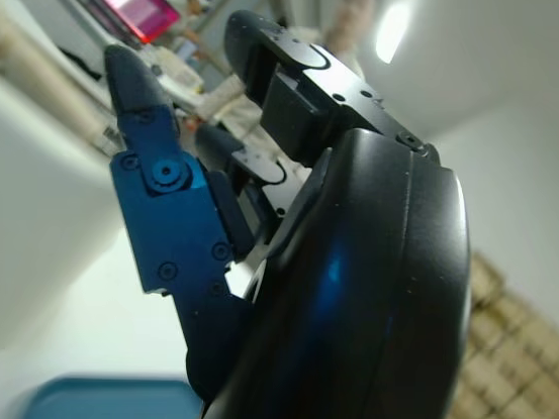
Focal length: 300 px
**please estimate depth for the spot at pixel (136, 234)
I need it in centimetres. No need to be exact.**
7

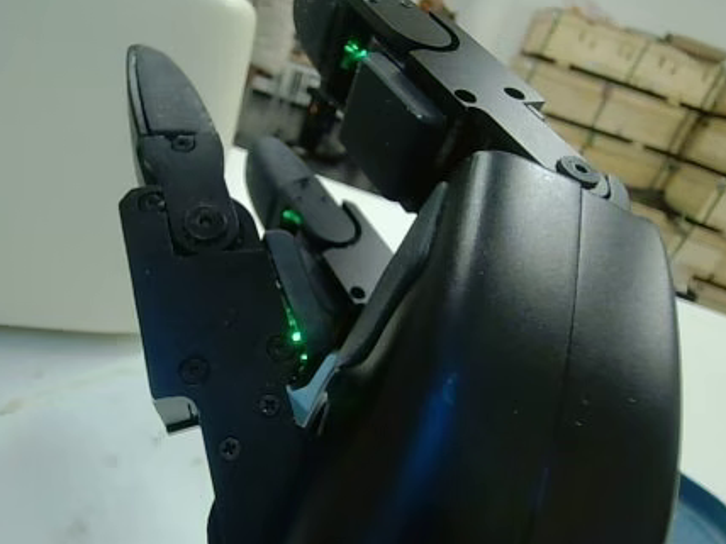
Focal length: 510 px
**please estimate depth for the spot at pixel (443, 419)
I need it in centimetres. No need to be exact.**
5

